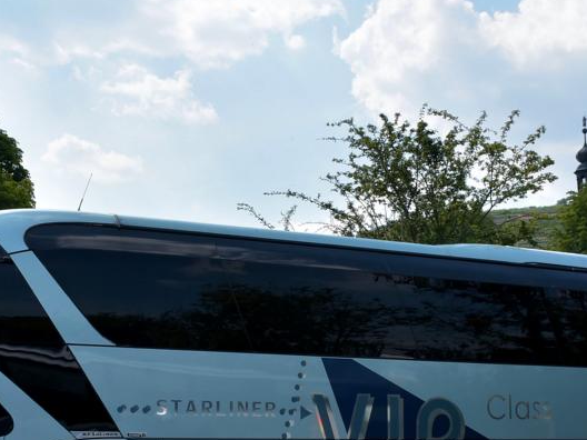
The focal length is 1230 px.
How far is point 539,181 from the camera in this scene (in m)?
29.6

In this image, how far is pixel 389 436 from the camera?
1293 centimetres

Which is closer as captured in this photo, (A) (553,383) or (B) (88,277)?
(B) (88,277)

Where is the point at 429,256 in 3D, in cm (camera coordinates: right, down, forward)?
(155, 42, 1413)

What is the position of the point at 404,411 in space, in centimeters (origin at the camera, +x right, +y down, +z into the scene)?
(118, 204, 1308)

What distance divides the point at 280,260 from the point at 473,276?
2.68m

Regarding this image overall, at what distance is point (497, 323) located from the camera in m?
14.2

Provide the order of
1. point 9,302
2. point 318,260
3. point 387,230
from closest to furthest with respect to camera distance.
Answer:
point 9,302
point 318,260
point 387,230

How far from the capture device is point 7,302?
36.3 ft

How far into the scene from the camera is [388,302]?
43.9 ft

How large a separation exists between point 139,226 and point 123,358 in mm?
1354

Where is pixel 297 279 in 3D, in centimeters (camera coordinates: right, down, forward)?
(4, 62, 1279)

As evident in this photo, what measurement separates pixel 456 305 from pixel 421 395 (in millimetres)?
1236

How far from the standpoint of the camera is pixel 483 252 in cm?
1480

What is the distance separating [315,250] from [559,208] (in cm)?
5936

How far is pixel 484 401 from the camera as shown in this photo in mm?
13764

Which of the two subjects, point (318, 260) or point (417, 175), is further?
point (417, 175)

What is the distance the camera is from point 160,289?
11.8 m

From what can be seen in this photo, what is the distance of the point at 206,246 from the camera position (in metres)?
12.3

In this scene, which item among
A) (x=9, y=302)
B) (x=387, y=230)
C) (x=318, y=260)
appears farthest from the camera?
(x=387, y=230)

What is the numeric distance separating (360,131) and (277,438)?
18.1 metres

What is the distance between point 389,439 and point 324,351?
3.96ft
